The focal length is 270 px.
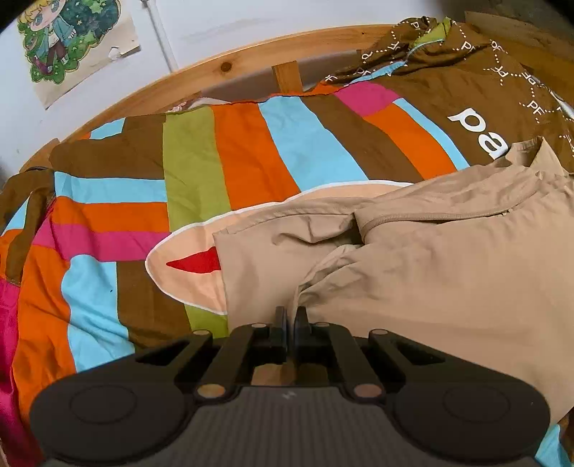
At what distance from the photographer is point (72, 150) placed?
0.252 m

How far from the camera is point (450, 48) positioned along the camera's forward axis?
1.101 ft

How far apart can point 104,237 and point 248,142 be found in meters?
0.246

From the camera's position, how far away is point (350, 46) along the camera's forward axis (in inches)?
16.33

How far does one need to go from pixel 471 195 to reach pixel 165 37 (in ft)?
1.871

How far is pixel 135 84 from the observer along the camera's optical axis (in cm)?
39.3

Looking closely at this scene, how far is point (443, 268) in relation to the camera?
16.8 centimetres

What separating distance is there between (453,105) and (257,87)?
358mm

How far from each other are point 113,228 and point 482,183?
0.404 m

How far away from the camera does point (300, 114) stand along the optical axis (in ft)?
1.338

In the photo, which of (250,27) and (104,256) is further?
(250,27)

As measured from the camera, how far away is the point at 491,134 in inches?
12.34

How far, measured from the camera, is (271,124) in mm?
400

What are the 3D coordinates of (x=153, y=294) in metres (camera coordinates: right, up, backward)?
(-0.129, -0.044, -0.225)

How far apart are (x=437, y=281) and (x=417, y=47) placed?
19.61 inches

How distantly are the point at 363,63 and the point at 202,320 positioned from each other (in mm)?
539

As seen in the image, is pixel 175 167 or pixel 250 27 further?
pixel 250 27

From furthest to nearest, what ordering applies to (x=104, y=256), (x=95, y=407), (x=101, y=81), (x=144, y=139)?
(x=101, y=81)
(x=144, y=139)
(x=104, y=256)
(x=95, y=407)

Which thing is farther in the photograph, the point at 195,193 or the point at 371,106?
the point at 371,106

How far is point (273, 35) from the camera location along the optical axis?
1.370 feet

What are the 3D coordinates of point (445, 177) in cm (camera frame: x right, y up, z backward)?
(18.5, 8.4, -27.1)

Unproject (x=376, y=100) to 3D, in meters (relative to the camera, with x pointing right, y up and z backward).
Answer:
(0.149, 0.255, -0.395)

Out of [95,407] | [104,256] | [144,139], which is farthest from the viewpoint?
[144,139]
